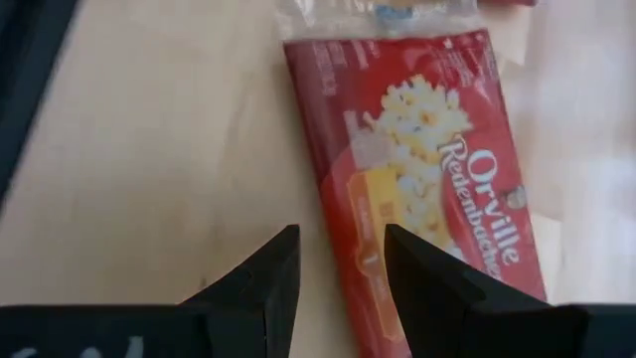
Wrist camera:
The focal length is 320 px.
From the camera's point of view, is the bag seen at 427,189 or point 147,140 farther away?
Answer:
Of the two, point 147,140 and the bag seen at 427,189, the farther is the bag seen at 427,189.
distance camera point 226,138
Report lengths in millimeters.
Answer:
From the viewpoint of this photo, point 226,138 is 110 mm away.
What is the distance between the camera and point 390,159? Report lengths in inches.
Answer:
The distance from the camera to point 390,159 is 4.7 in.
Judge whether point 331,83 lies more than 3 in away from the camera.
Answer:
yep
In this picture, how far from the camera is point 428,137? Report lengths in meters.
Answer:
Point 428,137 appears at a camera distance of 0.127 m.
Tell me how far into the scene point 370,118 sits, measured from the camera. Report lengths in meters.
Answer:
The distance from the camera to point 370,118 is 0.116 m.
